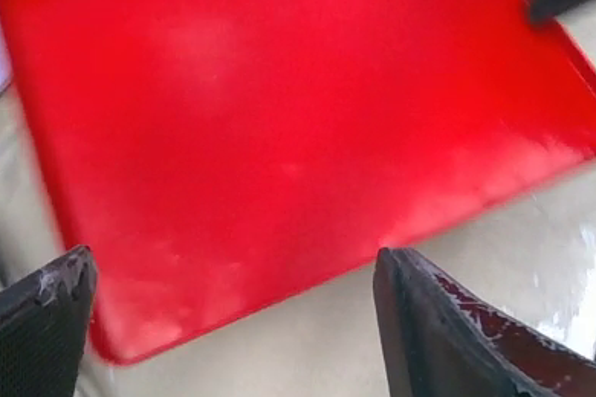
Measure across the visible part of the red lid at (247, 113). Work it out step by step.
Physical span ≈ 23.8 cm
Edge pixels: (43, 176), (529, 26)
Span in the image = √((529 − 43)² + (176 − 26)²) = 509 px
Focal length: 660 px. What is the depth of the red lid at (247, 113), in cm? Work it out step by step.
Distance from the camera = focal length × physical span ÷ span in the image = 660 × 23.8 ÷ 509 = 30.9 cm
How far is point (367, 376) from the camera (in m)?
0.368
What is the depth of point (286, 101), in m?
0.305
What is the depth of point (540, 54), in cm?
31.1
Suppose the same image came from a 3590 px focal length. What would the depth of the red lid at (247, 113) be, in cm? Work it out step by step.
Distance from the camera = focal length × physical span ÷ span in the image = 3590 × 23.8 ÷ 509 = 167.9 cm
